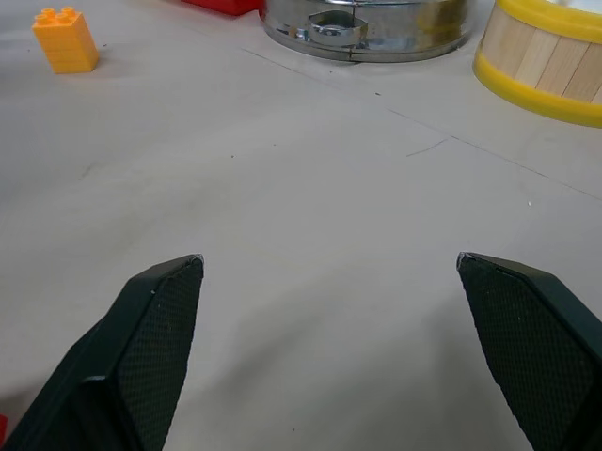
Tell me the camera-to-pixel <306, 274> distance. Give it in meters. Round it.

That's 0.17 meters.

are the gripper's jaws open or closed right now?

open, with a gap between

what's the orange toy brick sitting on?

it's sitting on the pale grey surface.

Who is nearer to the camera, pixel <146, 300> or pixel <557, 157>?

That would be pixel <146, 300>.

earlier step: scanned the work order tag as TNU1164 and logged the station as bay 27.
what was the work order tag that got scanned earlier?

the work order tag was TNU1164.

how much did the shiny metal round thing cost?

can't tell from the photo

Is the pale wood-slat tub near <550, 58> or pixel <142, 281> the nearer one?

Pixel <142, 281> is closer.

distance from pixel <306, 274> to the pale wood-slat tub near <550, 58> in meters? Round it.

Roughly 0.26 meters.

